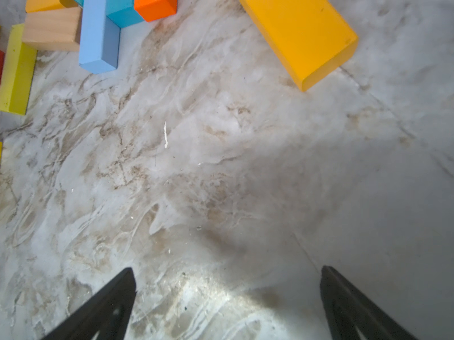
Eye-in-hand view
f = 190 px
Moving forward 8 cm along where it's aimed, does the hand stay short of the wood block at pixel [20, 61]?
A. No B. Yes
B
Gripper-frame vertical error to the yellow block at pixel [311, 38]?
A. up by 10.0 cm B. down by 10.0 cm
A
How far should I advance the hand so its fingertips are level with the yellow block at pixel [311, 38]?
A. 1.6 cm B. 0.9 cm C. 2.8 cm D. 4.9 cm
D
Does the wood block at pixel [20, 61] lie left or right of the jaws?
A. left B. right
A
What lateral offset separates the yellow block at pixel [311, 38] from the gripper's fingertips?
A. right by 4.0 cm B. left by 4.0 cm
A
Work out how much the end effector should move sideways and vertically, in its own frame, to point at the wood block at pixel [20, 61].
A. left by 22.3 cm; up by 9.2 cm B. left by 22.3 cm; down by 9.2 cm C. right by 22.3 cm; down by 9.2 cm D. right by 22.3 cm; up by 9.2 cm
A
